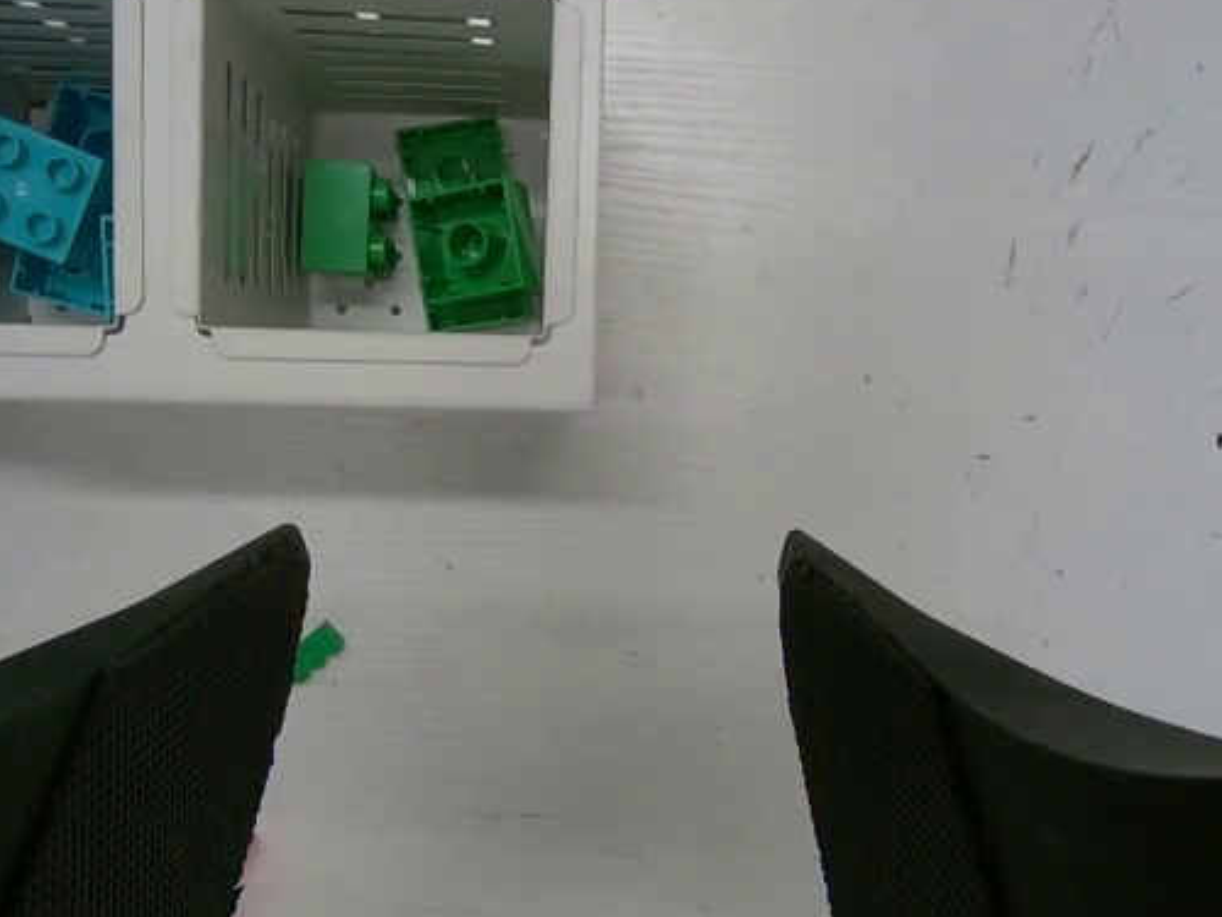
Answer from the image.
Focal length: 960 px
Input: Please report the distance between the lens and the green brick at pixel [348, 201]. [inches]
Output: 10.8 inches
Input: The green brick at pixel [348, 201] — how wide is it in reality? [inches]
Output: 1.1 inches
